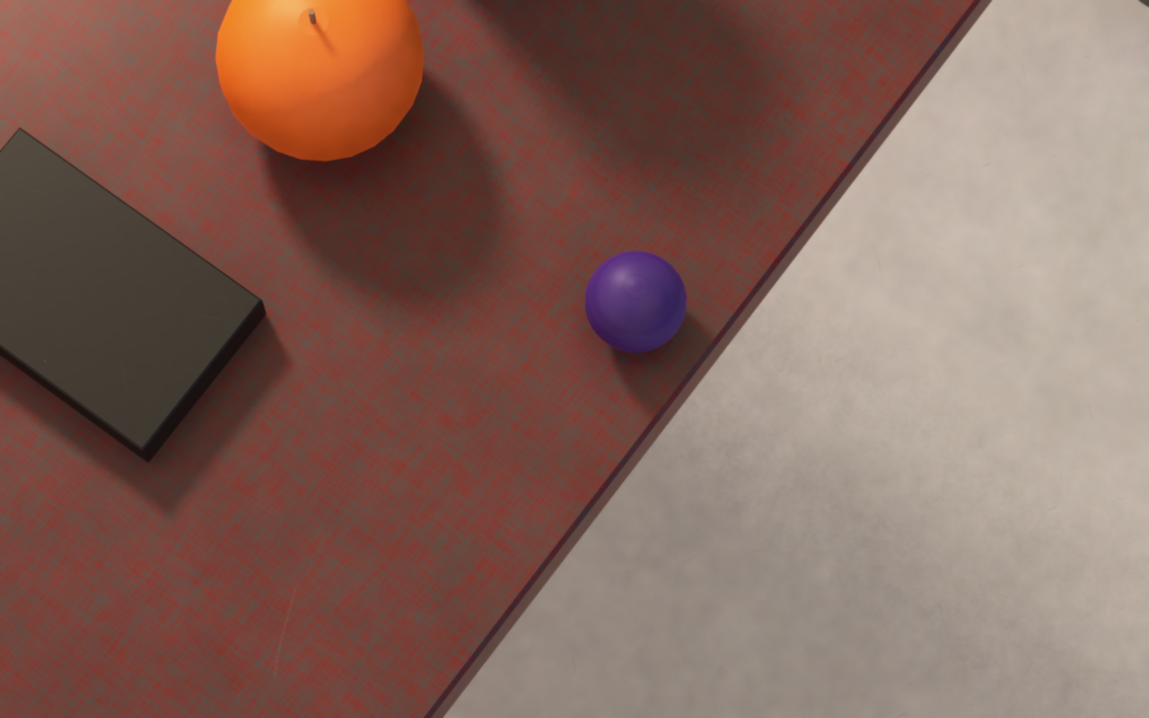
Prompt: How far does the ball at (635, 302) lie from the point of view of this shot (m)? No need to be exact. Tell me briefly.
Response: Somewhere near 1.3 metres.

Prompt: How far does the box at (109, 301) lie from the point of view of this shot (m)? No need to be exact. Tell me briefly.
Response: Somewhere near 1.4 metres.

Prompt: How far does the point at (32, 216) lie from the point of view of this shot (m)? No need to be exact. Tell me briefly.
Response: Somewhere near 1.4 metres.

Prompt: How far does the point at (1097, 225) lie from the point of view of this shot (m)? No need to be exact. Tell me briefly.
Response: Somewhere near 2.2 metres.

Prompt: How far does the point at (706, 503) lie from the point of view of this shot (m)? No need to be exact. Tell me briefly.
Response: Somewhere near 2.1 metres.

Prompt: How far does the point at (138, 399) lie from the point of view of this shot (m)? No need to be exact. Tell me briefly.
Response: Somewhere near 1.3 metres.

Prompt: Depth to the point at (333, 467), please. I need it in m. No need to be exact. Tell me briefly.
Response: Depth: 1.4 metres.

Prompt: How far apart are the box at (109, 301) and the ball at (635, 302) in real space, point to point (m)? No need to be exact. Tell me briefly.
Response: Approximately 0.2 metres.

